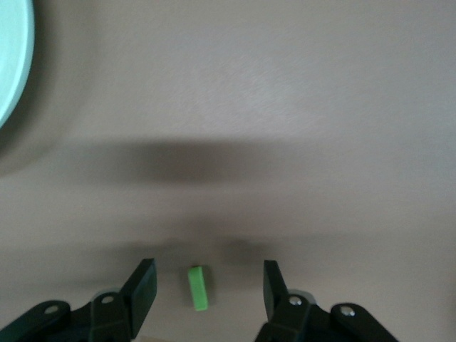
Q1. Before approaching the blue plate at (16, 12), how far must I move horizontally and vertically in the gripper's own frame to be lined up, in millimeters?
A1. Left: 112 mm / up: 152 mm.

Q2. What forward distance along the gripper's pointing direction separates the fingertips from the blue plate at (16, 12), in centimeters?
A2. 1.4 cm.

